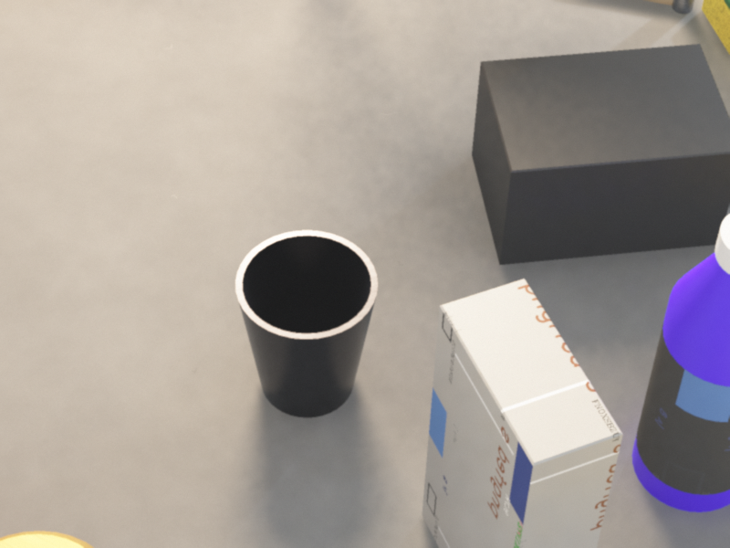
the spot at pixel column 491, row 47 depth value = 103 centimeters
the spot at pixel column 398, row 262 depth (from camera) = 91 centimeters
the box at column 514, row 430 depth from viewpoint = 65 centimeters
which farther the cup at column 306, row 302 or the spot at pixel column 468, row 438 = The cup at column 306, row 302
the spot at pixel column 363, row 148 depth (from camera) = 97 centimeters
distance camera to the spot at pixel column 53, row 198 = 94 centimeters
